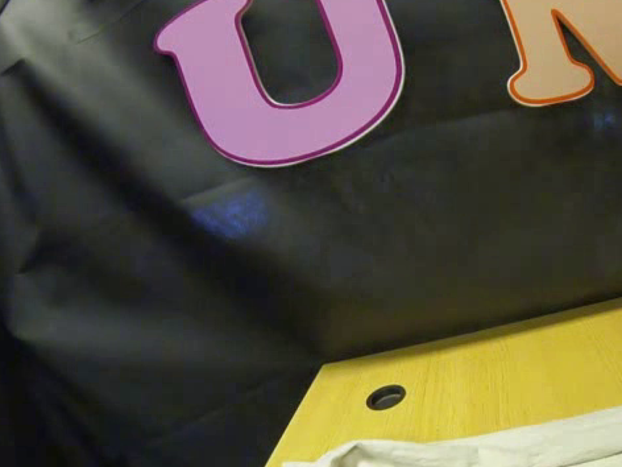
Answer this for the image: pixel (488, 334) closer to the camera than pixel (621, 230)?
No
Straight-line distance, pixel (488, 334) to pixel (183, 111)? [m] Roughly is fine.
0.53
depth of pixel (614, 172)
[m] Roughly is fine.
0.41
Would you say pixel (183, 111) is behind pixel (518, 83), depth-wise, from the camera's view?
Yes
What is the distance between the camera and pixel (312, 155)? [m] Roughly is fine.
0.49
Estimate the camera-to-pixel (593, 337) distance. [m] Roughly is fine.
0.42
